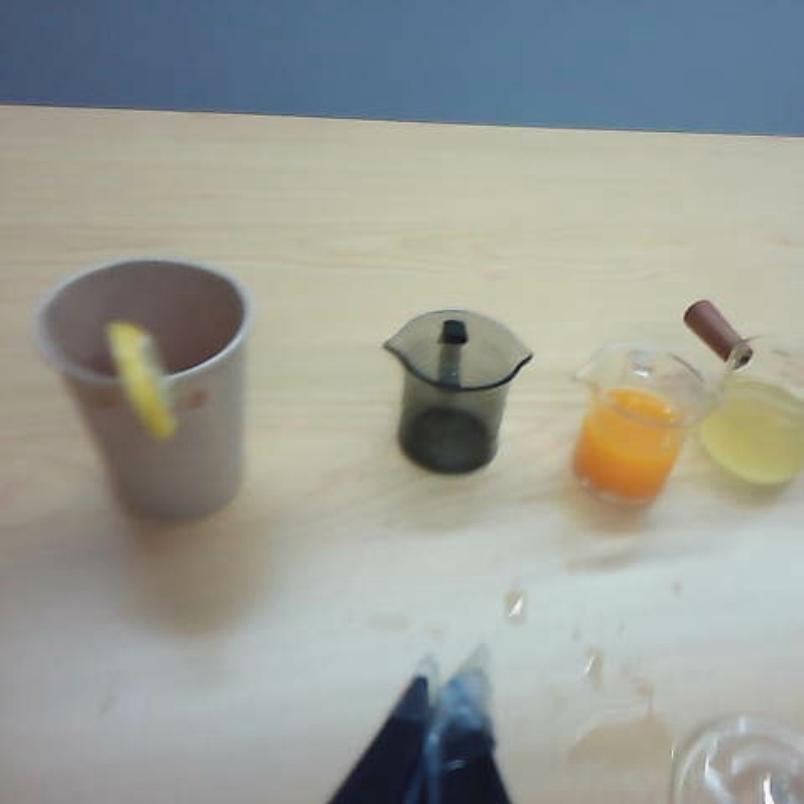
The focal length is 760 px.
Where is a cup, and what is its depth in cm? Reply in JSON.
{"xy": [191, 309], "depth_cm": 31.5}
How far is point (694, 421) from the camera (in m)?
0.346
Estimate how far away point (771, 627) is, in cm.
34.1
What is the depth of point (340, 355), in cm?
42.5
